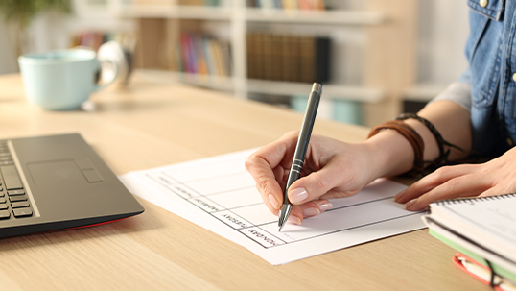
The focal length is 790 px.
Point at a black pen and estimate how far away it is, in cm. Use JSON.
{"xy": [301, 149], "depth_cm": 69.5}
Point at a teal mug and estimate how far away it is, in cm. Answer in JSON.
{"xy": [62, 77], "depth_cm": 110.4}
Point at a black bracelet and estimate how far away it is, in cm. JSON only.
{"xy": [435, 135], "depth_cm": 82.9}
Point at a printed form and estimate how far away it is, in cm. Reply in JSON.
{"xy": [252, 219], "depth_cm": 69.3}
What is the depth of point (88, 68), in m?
1.14
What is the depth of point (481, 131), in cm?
84.8
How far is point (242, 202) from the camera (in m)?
0.73
